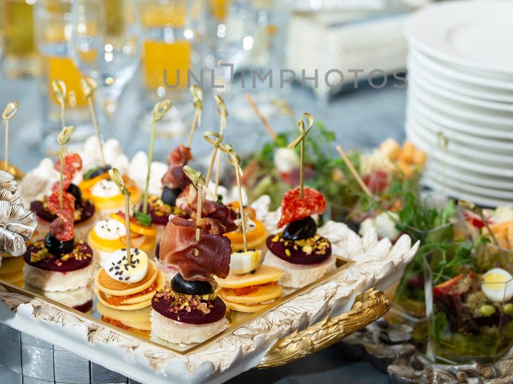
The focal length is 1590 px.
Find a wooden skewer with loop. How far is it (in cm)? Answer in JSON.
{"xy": [153, 122], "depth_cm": 106.0}
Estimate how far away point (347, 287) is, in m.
1.06
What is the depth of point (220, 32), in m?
1.41
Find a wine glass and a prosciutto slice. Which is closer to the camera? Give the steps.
Wine glass: at (107, 26), depth ≈ 143.0 cm
Prosciutto slice: at (194, 249), depth ≈ 100.0 cm
Comparison: 100.0 < 143.0
Answer: prosciutto slice
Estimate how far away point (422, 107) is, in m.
1.33
